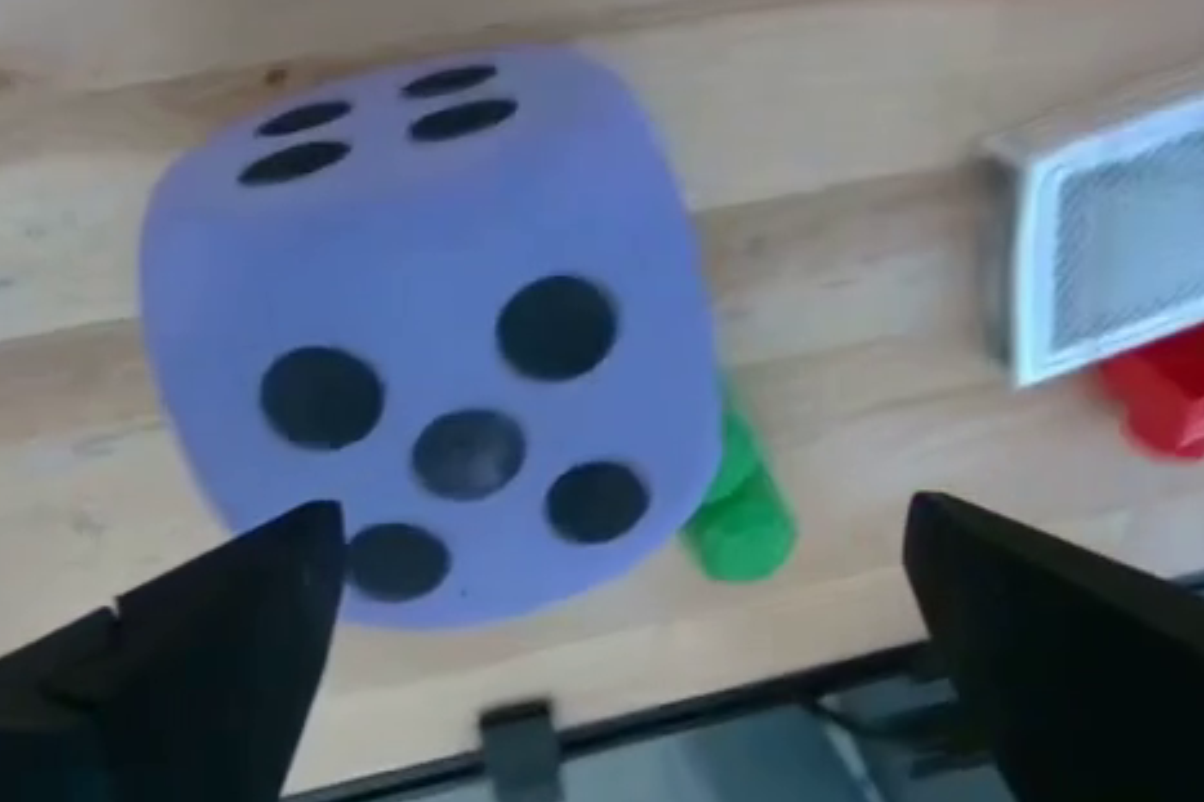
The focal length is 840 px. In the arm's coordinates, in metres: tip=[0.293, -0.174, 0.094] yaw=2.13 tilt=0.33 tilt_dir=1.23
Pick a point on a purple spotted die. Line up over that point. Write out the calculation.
Purple spotted die: at (447, 331)
Going straight down, the gripper lands at: (589, 445)
Gap right in the picture ~ -0.019 m
Gap up in the picture ~ 0.022 m
Picture right, in the arm's axes = (cos(yaw), sin(yaw)) = (cos(2.13), sin(2.13)) = (-0.531, 0.848)
Picture up, in the arm's axes = (-sin(yaw), cos(yaw)) = (-0.848, -0.531)
Move = gap right * picture right + gap up * picture up = -0.019 * (-0.531, 0.848) + 0.022 * (-0.848, -0.531) = (-0.009, -0.028) m
Goal = tip + move = (0.293, -0.174) + (-0.009, -0.028) = (0.284, -0.202) m
Length of the move = sqrt((-0.009)**2 + (-0.028)**2) = 0.029 m
Lined up before the move (within 0.02 m)? 0.029 >= 0.02, so no
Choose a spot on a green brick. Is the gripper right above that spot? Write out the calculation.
Green brick: at (743, 519)
Going straight down, the gripper lands at: (589, 445)
Gap right in the picture ~ 0.052 m
Gap up in the picture ~ -0.068 m
Picture right, in the arm's axes = (cos(yaw), sin(yaw)) = (cos(2.13), sin(2.13)) = (-0.531, 0.848)
Picture up, in the arm's axes = (-sin(yaw), cos(yaw)) = (-0.848, -0.531)
Move = gap right * picture right + gap up * picture up = 0.052 * (-0.531, 0.848) + (-0.068) * (-0.848, -0.531) = (0.030, 0.080) m
Goal = tip + move = (0.293, -0.174) + (0.030, 0.080) = (0.323, -0.094) m
Length of the move = sqrt(0.030**2 + 0.080**2) = 0.085 m
Lined up (within 0.02 m)? 0.085 >= 0.02, so no
